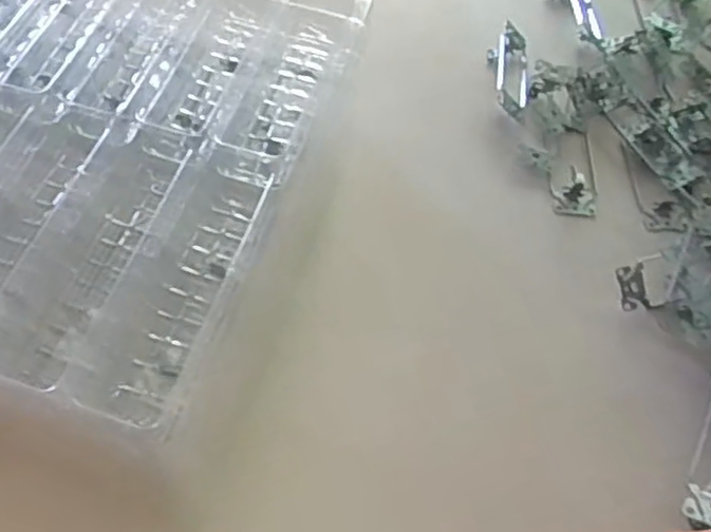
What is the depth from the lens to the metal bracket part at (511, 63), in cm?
62.2
